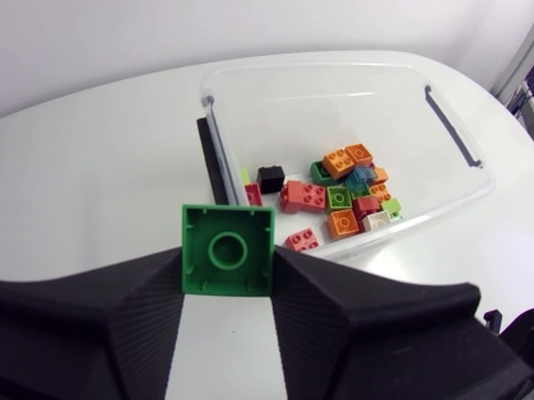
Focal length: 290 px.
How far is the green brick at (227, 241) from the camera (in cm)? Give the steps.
Physical size ≈ 3.1 cm
Opposite edges: (226, 294), (228, 206)
Size in the image = sqrt((228 - 226)^2 + (294 - 206)^2) = 88 px
Depth = focal length * physical size / size in the image = 290 * 3.1 / 88 = 10.2 cm
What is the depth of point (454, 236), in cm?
36.0
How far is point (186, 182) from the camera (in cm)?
39.4
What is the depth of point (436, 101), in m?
0.278
